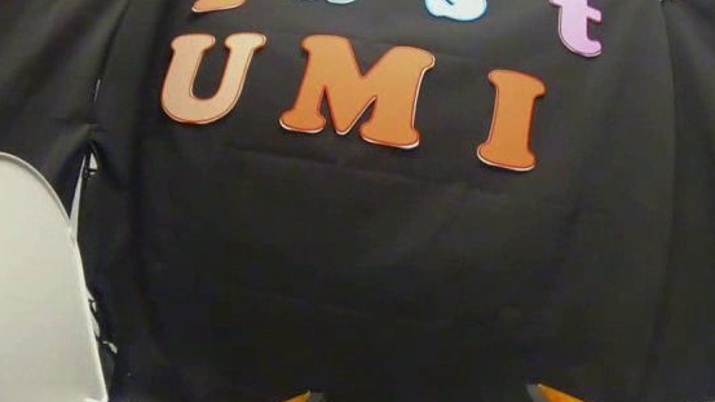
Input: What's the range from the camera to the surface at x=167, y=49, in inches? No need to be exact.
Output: About 53 in.
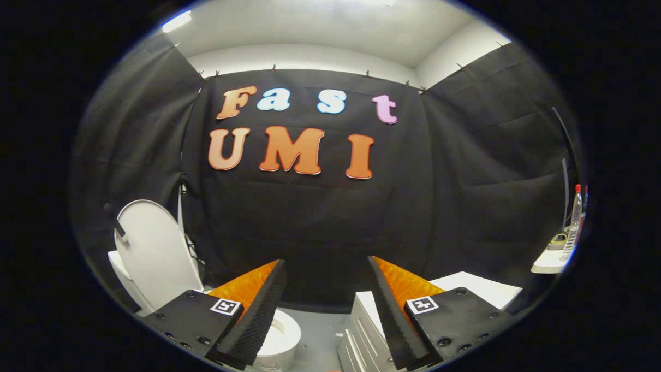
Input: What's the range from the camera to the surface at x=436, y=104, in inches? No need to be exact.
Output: About 49 in.
